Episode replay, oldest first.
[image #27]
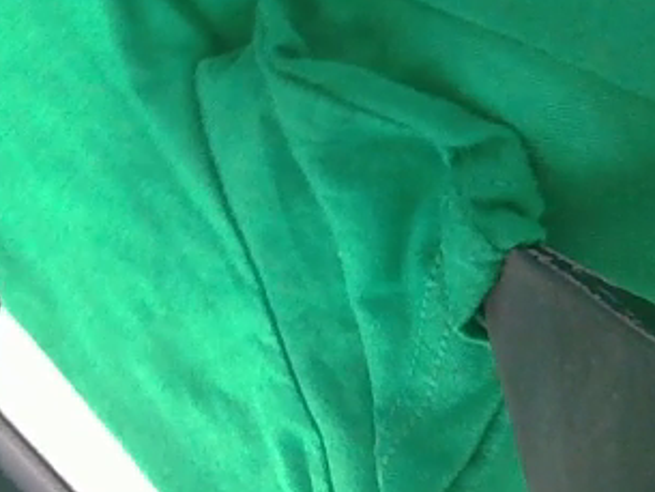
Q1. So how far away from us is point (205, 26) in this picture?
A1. approximately 6.8 inches

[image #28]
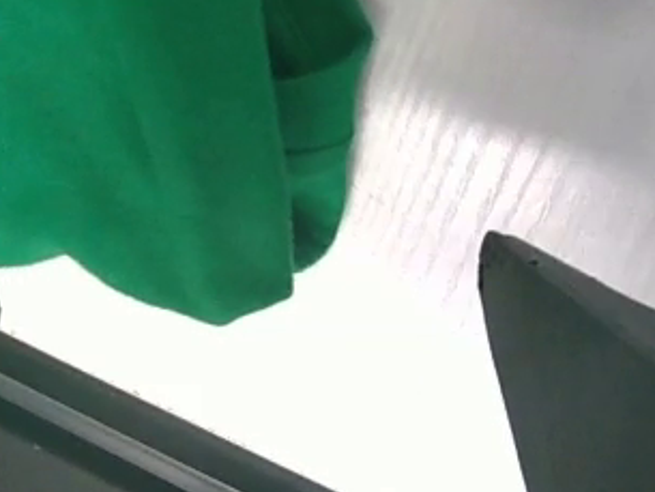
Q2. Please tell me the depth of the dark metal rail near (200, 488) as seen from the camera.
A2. approximately 10.9 inches

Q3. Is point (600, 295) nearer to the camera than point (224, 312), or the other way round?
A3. point (600, 295)

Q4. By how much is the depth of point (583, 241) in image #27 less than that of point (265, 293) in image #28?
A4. 2.0 inches

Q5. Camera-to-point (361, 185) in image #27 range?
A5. approximately 6.4 inches

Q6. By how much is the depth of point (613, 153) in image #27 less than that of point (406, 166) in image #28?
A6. 2.5 inches

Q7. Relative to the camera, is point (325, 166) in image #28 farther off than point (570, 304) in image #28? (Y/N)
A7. Y

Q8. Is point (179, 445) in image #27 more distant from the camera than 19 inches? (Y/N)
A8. N

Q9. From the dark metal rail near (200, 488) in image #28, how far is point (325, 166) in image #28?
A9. approximately 5.1 inches

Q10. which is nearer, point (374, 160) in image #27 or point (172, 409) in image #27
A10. point (374, 160) in image #27

